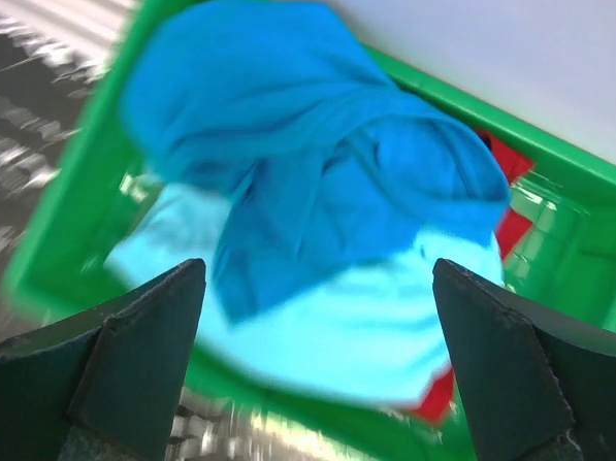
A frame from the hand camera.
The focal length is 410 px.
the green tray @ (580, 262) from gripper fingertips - 24.8 centimetres
